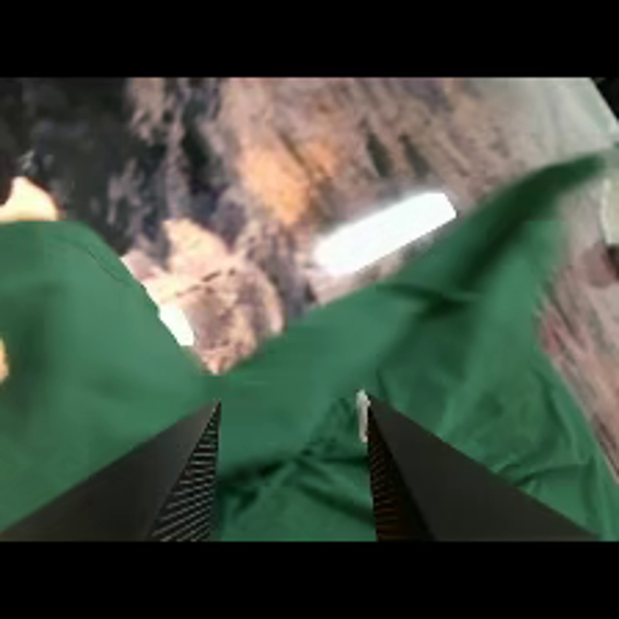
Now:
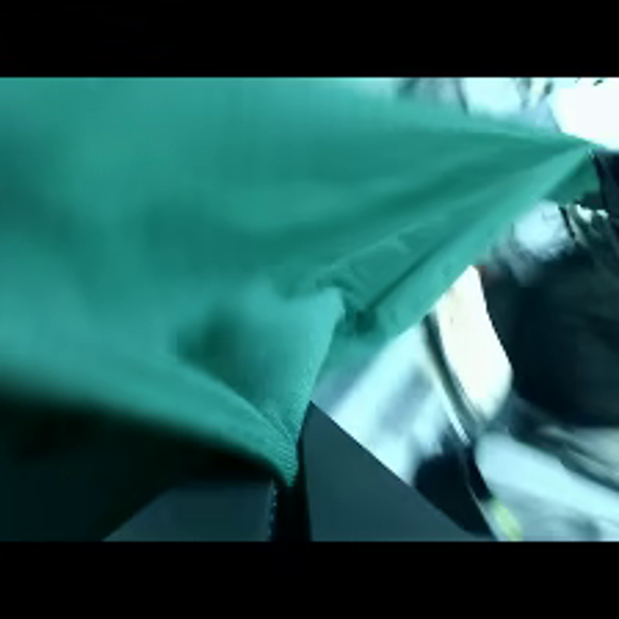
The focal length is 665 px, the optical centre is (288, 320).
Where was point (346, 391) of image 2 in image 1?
out of view
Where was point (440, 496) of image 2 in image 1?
out of view
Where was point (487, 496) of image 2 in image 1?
out of view
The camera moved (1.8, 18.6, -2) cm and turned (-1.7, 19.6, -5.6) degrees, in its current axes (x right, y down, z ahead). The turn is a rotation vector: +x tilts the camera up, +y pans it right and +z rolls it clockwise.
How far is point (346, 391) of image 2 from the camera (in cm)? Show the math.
In image 1: out of view, so can't triangulate
Depth by eye ≈ 79.2 cm
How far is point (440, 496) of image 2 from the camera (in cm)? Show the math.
In image 1: out of view, so can't triangulate
Depth by eye ≈ 78.2 cm
